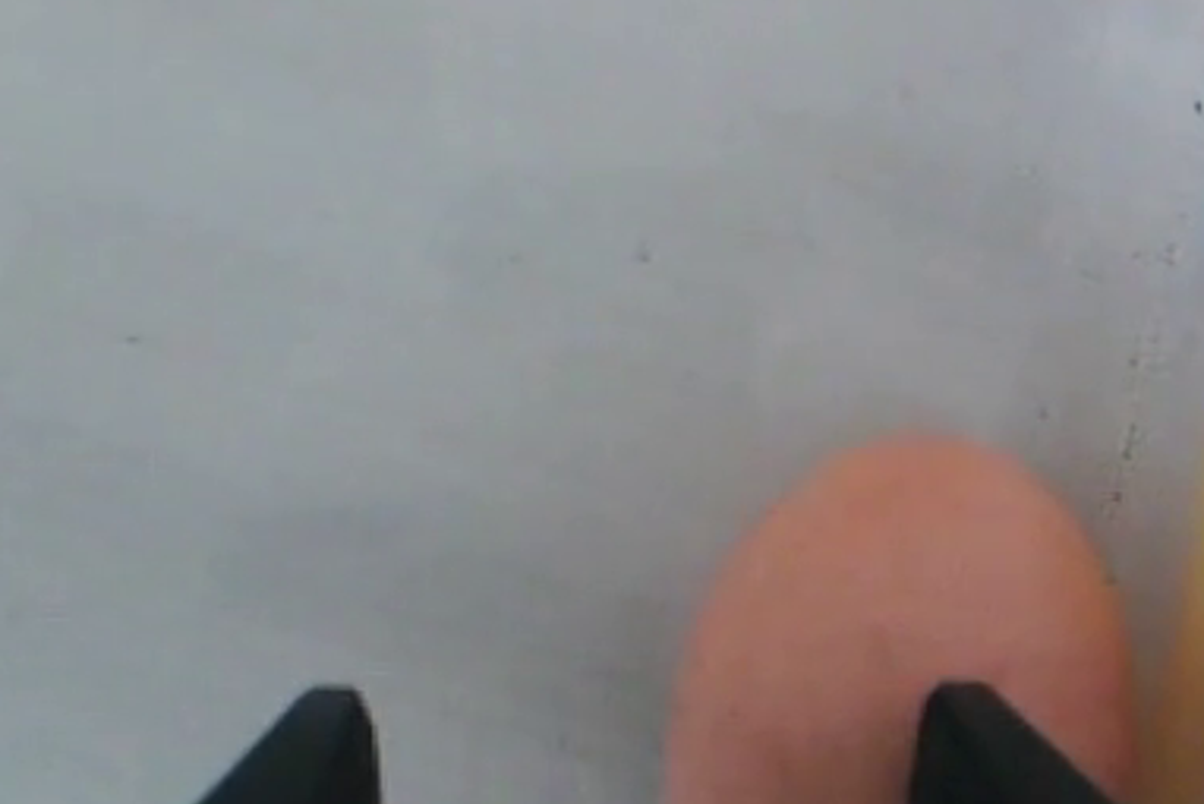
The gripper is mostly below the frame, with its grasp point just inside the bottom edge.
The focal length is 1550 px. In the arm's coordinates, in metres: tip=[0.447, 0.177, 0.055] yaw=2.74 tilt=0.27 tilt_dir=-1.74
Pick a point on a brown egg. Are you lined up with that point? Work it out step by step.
Brown egg: at (918, 565)
Where the gripper would land: (675, 694)
Gap right in the picture ≈ 0.021 m
Gap up in the picture ≈ 0.013 m
Picture right, in the arm's axes = (cos(yaw), sin(yaw)) = (cos(2.74), sin(2.74)) = (-0.920, 0.391)
Picture up, in the arm's axes = (-sin(yaw), cos(yaw)) = (-0.391, -0.920)
Move = gap right × picture right + gap up × picture up = 0.021 × (-0.920, 0.391) + 0.013 × (-0.391, -0.920) = (-0.024, -0.004) m
New position = tip + move = (0.447, 0.177) + (-0.024, -0.004) = (0.423, 0.173) m
Distance to move = √((-0.024)² + (-0.004)²) = 0.024 m
Lined up (within 0.02 m)? 0.024 ≥ 0.02, so no
